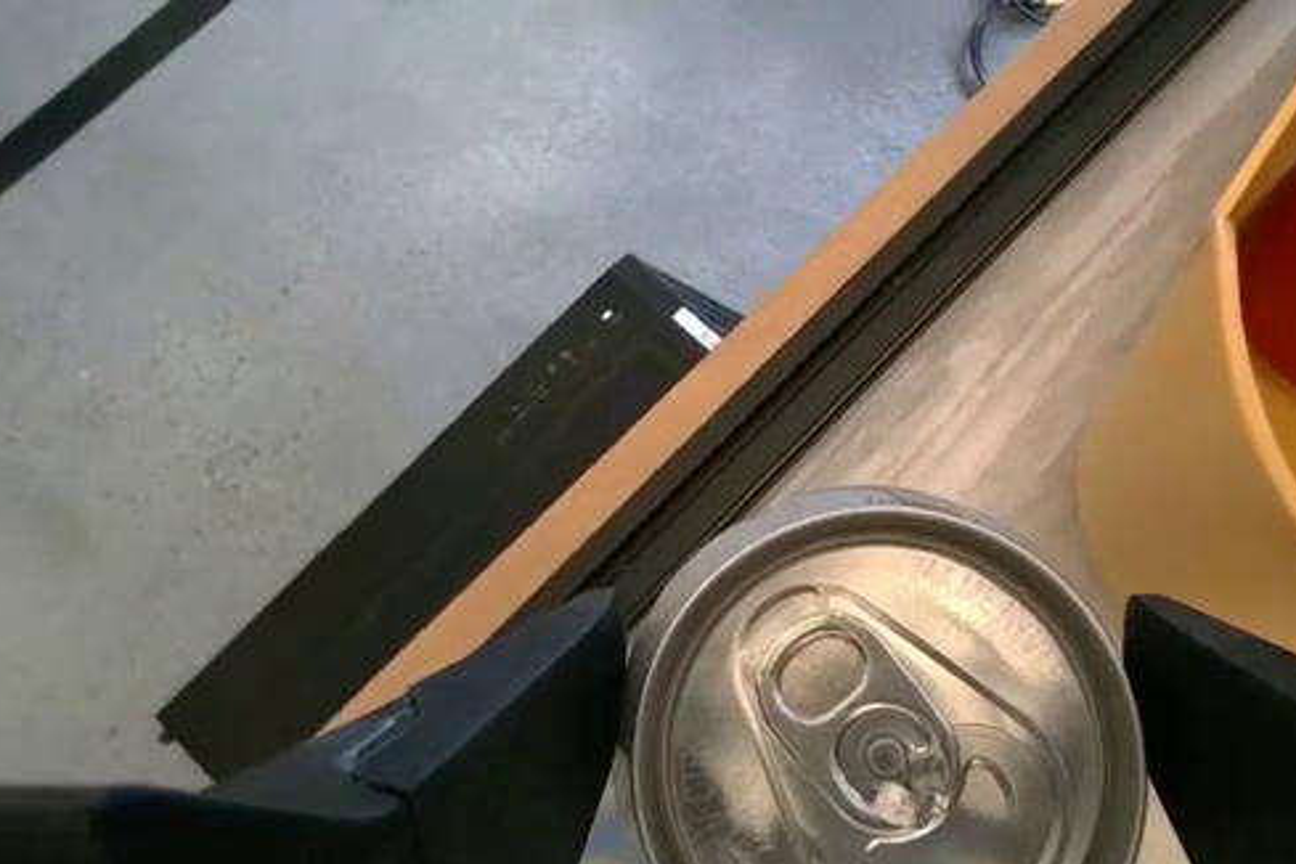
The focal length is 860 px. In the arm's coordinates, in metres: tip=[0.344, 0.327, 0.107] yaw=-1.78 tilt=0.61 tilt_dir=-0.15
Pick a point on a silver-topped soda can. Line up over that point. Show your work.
Silver-topped soda can: at (883, 722)
Spot straight below the gripper: (850, 635)
Error right in the picture ≈ 0.003 m
Error up in the picture ≈ -0.011 m
Picture right, in the arm's axes = (cos(yaw), sin(yaw)) = (cos(-1.78), sin(-1.78)) = (-0.208, -0.978)
Picture up, in the arm's axes = (-sin(yaw), cos(yaw)) = (0.978, -0.208)
Move = error right × picture right + error up × picture up = 0.003 × (-0.208, -0.978) + (-0.011) × (0.978, -0.208) = (-0.011, -0.001) m
Target = tip + move = (0.344, 0.327) + (-0.011, -0.001) = (0.333, 0.326) m
Length of the move = √((-0.011)² + (-0.001)²) = 0.011 m
Lined up before the move (within 0.02 m)? 0.011 < 0.02, so yes
